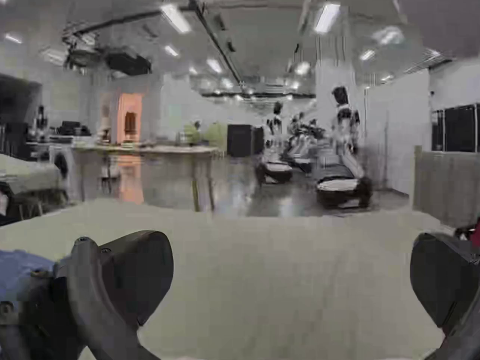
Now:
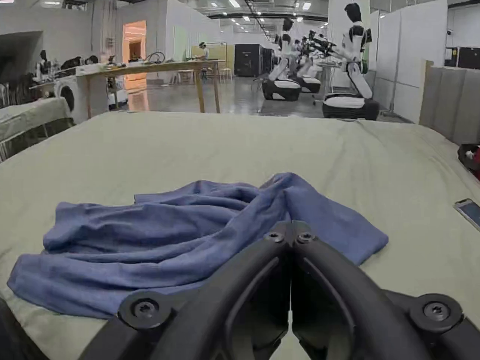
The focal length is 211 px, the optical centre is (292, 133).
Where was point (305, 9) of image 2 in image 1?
[294, 88]
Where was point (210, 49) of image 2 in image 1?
[204, 129]
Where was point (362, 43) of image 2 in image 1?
[351, 125]
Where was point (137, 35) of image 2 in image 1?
[133, 107]
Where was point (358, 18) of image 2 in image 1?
[345, 101]
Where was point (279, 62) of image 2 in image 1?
[271, 144]
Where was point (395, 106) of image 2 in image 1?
[388, 181]
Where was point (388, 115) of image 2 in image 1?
[382, 190]
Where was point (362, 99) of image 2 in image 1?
[355, 180]
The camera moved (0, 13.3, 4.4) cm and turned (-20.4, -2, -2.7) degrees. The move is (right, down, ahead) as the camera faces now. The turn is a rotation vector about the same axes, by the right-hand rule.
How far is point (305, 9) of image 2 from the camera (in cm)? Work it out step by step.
In image 1: (294, 88)
Lens distortion: too large to triangulate
Depth ≈ 743.0 cm
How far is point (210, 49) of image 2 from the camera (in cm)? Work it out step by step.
In image 1: (204, 129)
Lens distortion: too large to triangulate
Depth ≈ 703.6 cm
